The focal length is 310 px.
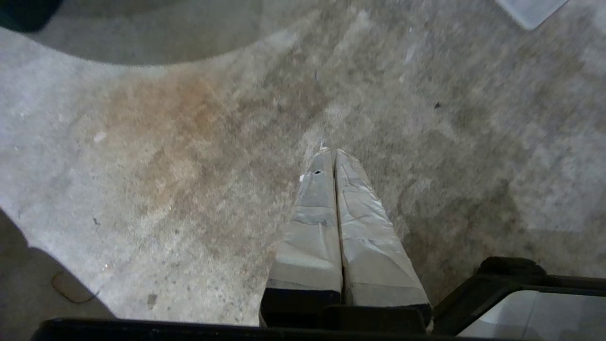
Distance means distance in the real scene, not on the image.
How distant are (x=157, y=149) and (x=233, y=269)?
281mm

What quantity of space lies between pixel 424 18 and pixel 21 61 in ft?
2.765

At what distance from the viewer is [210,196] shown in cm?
60.3

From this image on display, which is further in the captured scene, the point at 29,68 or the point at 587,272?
the point at 29,68

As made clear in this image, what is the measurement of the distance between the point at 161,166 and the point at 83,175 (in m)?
0.163

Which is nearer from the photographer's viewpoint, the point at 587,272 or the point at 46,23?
the point at 587,272

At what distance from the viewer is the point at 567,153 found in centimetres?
58.9

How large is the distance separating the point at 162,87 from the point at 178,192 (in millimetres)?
219

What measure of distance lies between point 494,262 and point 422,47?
1.401ft

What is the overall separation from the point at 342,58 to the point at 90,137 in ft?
1.763

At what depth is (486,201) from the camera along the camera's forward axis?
23.08 inches

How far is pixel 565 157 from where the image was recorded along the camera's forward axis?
1.930ft

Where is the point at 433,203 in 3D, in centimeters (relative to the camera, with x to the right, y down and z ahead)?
(25.3, 5.3, 58.9)

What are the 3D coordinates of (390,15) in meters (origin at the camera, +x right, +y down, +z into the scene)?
(0.181, -0.328, 0.623)

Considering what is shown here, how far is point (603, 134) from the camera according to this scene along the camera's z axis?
590 mm

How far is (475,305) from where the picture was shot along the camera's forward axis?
35.2 centimetres

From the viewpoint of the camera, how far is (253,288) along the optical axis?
0.584m

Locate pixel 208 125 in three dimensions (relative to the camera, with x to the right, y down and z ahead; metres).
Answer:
(-0.188, -0.102, 0.615)

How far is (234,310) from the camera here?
1.911ft

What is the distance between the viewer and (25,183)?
2.033ft
